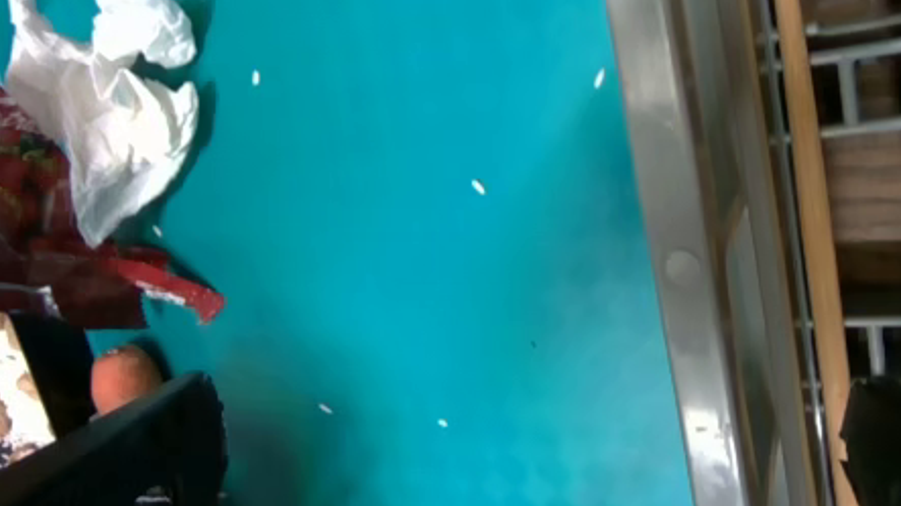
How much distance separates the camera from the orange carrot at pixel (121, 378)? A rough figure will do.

Approx. 299 mm.

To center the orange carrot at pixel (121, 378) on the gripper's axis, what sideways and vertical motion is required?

Left by 191 mm / down by 141 mm.

